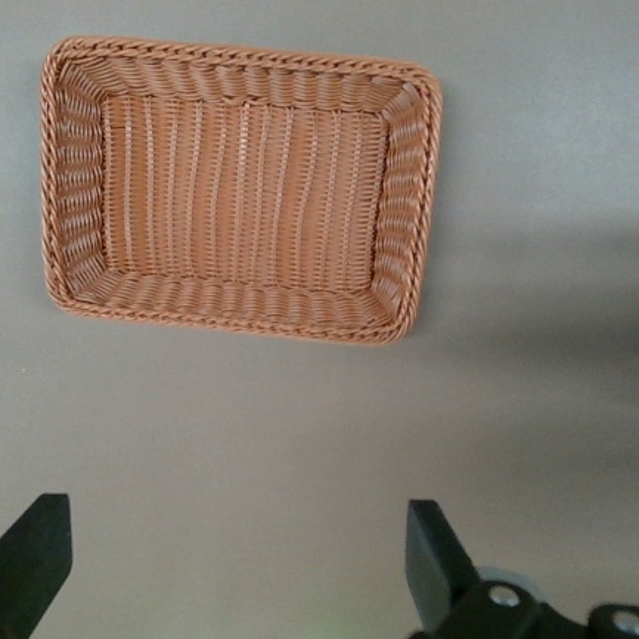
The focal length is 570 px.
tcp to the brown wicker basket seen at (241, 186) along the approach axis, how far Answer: To be level with the brown wicker basket seen at (241, 186), the gripper must still advance 408mm.
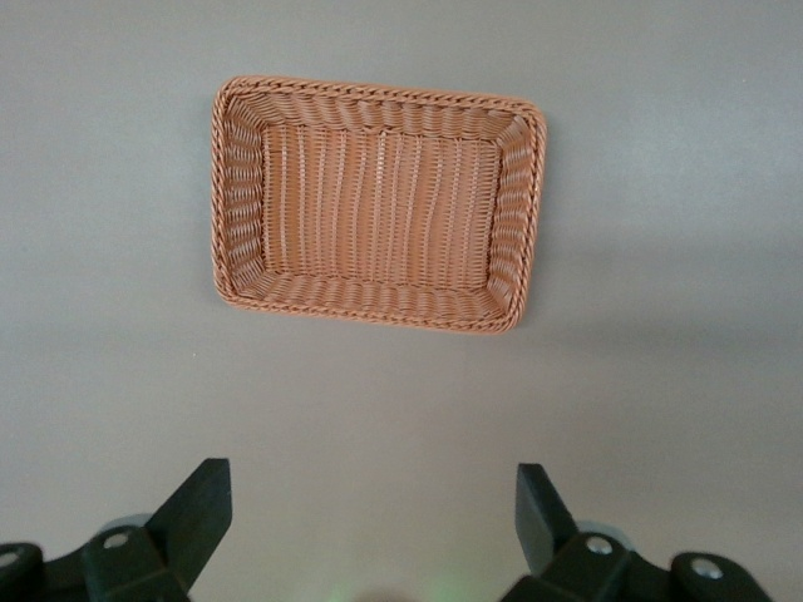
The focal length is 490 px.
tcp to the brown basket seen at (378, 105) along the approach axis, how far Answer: To be level with the brown basket seen at (378, 105), the gripper must still advance 363mm.
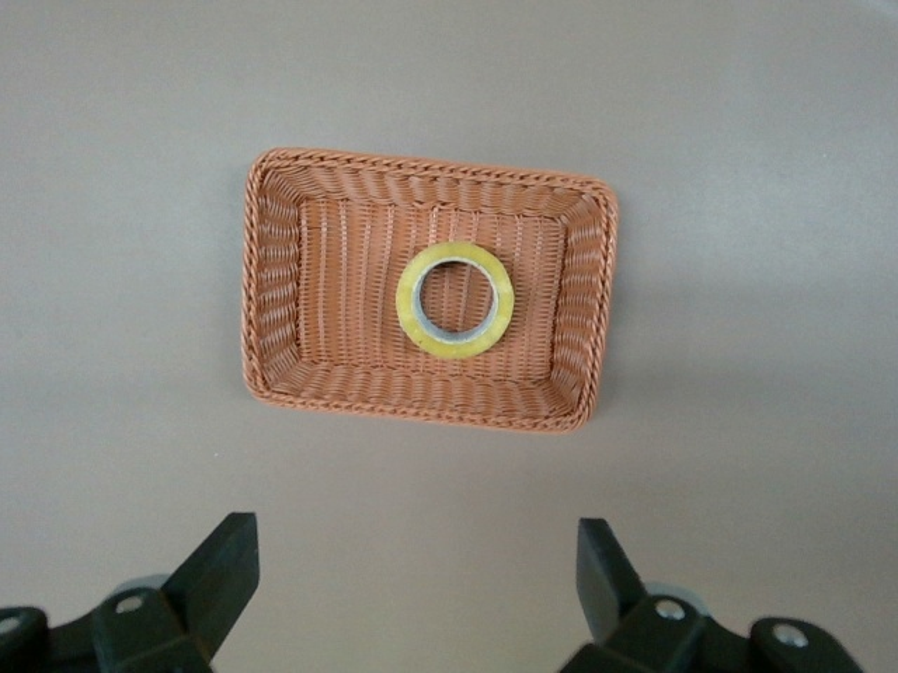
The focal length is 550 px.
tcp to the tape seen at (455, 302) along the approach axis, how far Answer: To be level with the tape seen at (455, 302), the gripper must still advance 414mm.
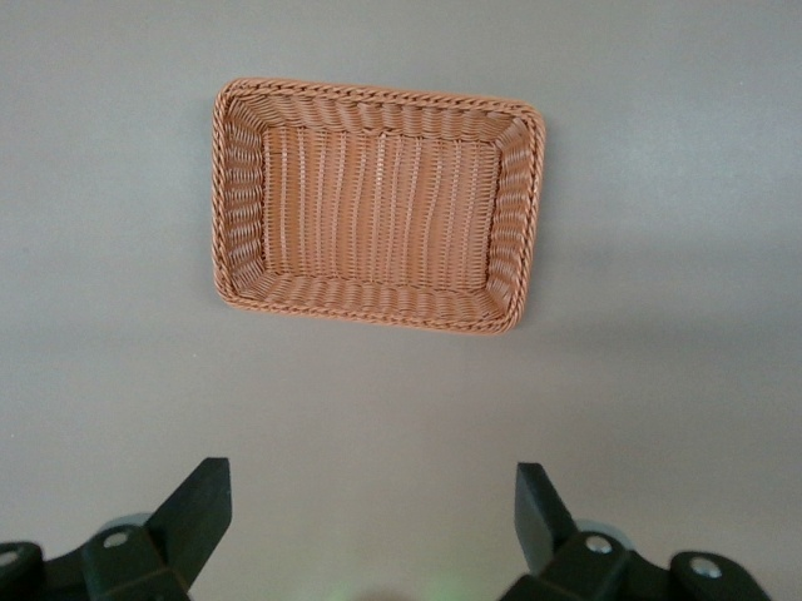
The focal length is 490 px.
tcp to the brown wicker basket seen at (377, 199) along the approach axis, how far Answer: To be level with the brown wicker basket seen at (377, 199), the gripper must still advance 418mm.
